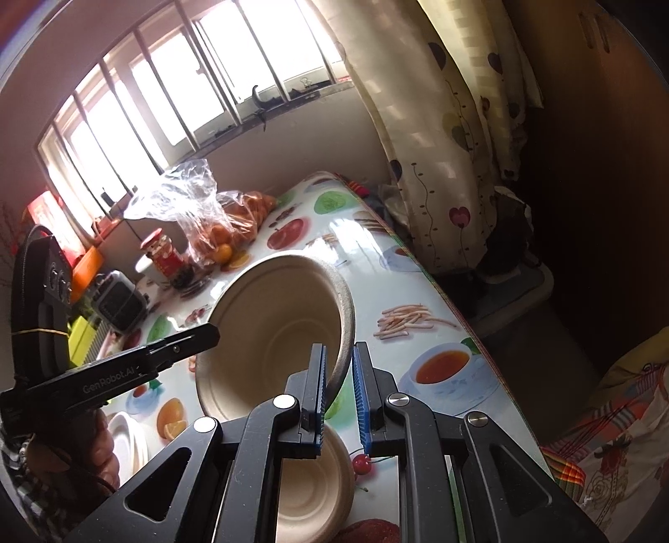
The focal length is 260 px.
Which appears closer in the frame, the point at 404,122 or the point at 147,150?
the point at 404,122

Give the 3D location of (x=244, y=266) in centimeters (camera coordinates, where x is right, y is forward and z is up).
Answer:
(-16.6, 45.7, 3.3)

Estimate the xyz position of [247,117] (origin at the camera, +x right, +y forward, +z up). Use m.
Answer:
(-0.235, 0.564, 0.454)

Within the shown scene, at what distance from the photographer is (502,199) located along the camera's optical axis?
1.686 ft

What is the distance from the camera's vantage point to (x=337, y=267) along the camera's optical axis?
1.136 feet

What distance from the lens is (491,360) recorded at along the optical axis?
200mm

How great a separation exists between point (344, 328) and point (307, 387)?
42mm

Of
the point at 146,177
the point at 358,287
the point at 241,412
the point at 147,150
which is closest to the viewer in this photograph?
the point at 241,412

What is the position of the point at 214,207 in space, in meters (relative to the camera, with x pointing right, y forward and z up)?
(-0.250, 0.484, 0.161)

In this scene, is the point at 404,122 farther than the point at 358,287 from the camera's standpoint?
Yes

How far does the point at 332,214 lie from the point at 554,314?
866 millimetres

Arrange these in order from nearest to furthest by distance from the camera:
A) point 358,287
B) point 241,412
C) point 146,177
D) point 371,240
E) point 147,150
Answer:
point 241,412
point 358,287
point 371,240
point 147,150
point 146,177

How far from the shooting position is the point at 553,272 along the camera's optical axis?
1.854 feet

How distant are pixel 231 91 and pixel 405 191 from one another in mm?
591

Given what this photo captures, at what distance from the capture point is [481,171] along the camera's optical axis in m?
0.424

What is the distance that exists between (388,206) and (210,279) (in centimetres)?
48.6

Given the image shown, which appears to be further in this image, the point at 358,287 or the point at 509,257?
the point at 509,257

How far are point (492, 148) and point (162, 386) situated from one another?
99.1 cm

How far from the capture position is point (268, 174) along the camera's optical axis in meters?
0.640

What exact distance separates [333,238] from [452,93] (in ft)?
1.063

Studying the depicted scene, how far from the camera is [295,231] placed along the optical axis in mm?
465

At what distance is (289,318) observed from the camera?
0.646 feet

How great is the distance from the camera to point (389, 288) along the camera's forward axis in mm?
286
